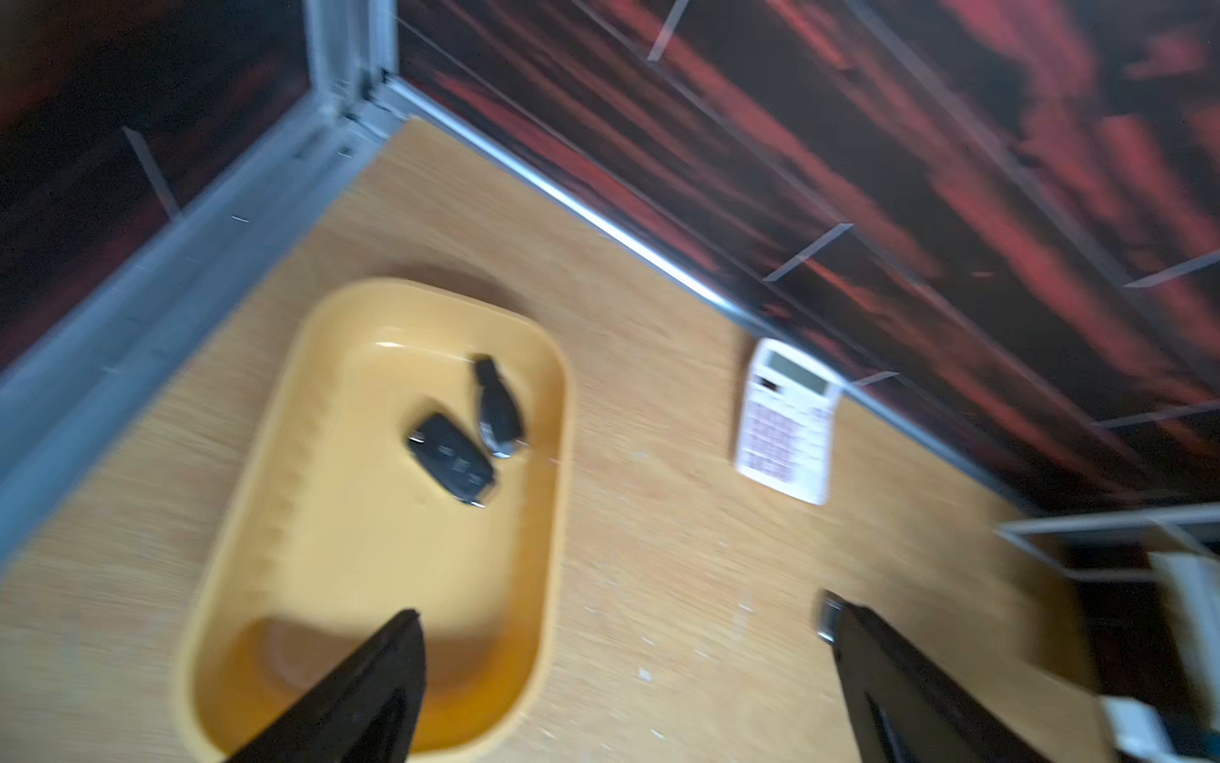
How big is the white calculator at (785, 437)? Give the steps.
Actual span: about 15.4 cm
Endpoints: (778, 489), (799, 350)
Span in the image = sqrt((799 - 778)^2 + (489 - 350)^2) = 141 px
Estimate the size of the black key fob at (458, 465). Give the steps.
Actual span: about 6.6 cm
Endpoints: (418, 425), (485, 492)
Span in the image = sqrt((485 - 418)^2 + (492 - 425)^2) = 95 px
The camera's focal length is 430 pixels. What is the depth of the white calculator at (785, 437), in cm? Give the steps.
Distance = focal length * actual span / span in the image = 430 * 15.4 / 141 = 47.0 cm
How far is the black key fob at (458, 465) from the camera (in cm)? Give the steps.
Distance = focal length * actual span / span in the image = 430 * 6.6 / 95 = 29.9 cm
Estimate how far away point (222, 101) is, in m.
0.33
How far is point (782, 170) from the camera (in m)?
0.40
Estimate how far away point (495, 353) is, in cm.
35.0
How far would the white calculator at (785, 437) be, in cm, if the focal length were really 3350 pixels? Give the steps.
Distance = focal length * actual span / span in the image = 3350 * 15.4 / 141 = 365.9 cm
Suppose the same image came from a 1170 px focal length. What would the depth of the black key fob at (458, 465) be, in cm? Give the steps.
Distance = focal length * actual span / span in the image = 1170 * 6.6 / 95 = 81.3 cm
